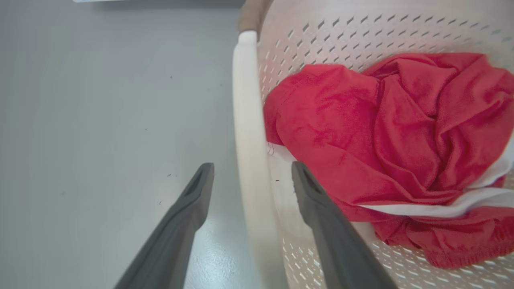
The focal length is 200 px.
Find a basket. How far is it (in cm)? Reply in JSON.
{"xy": [350, 32], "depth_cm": 16.6}
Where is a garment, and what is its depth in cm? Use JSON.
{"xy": [396, 131], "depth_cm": 18.1}
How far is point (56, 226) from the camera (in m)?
0.212
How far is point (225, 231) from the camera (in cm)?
21.9
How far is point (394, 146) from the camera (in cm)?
18.1
